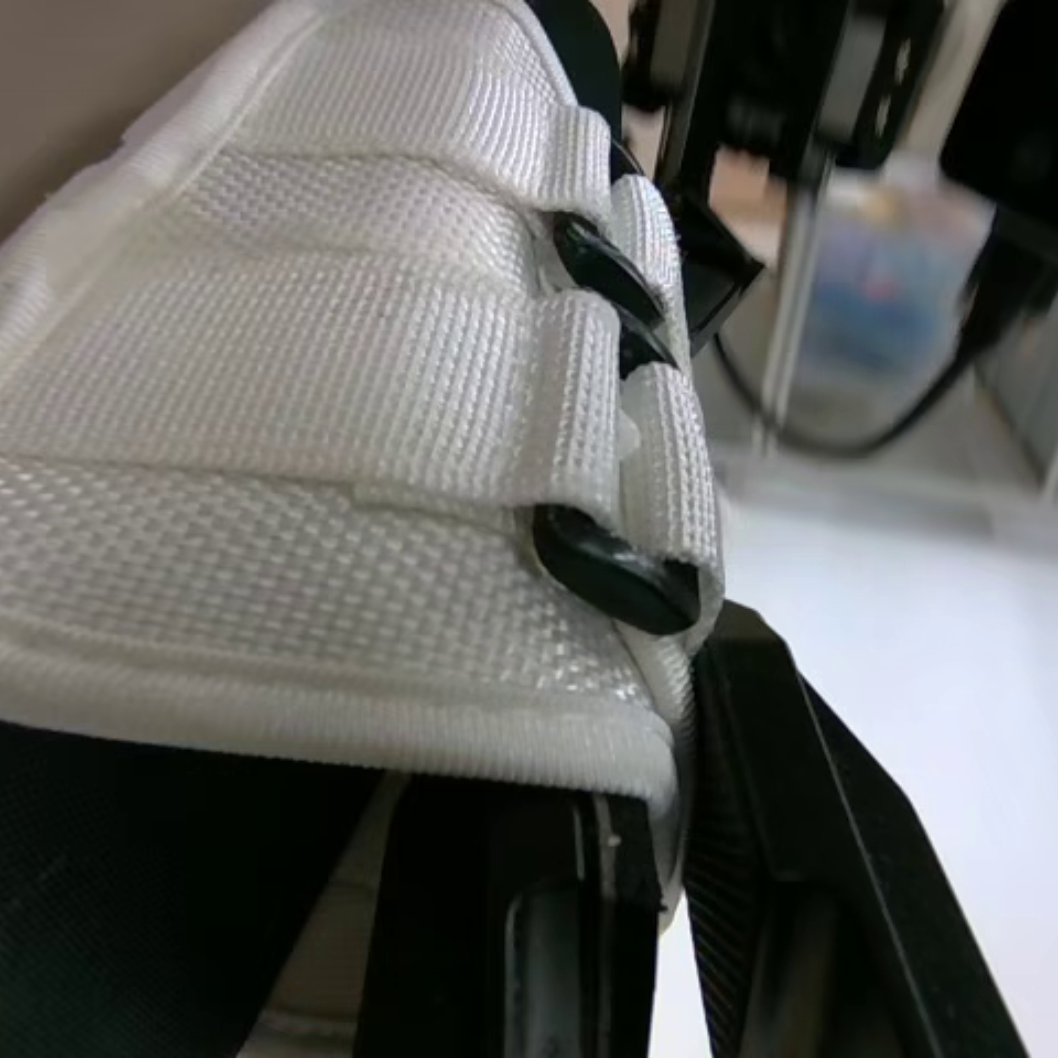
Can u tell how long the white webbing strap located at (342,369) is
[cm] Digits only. 4.8
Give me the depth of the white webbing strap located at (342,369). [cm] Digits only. 6.8
